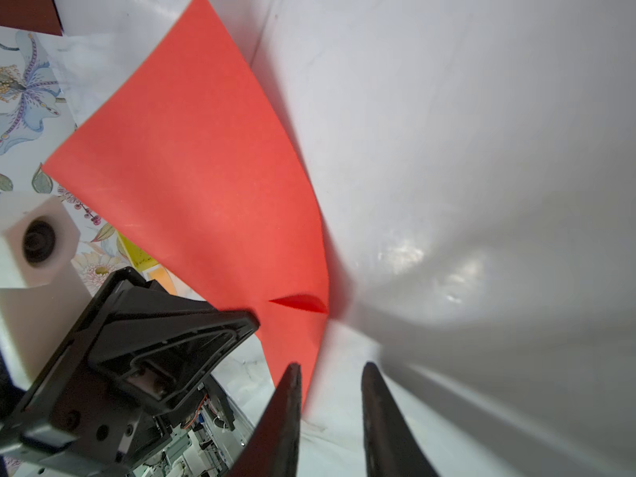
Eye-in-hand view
Which one is more distant from the lens: the surface at (228, 63) or the surface at (43, 117)?
The surface at (43, 117)
Which one is more distant from the lens: the surface at (131, 291) or the surface at (552, 457)?
The surface at (131, 291)
Which one is more distant from the lens: the surface at (125, 396) or the surface at (427, 196)?
The surface at (125, 396)
Q: distance between the surface at (552, 457) and the surface at (131, 291)?
Roughly 20.1 cm
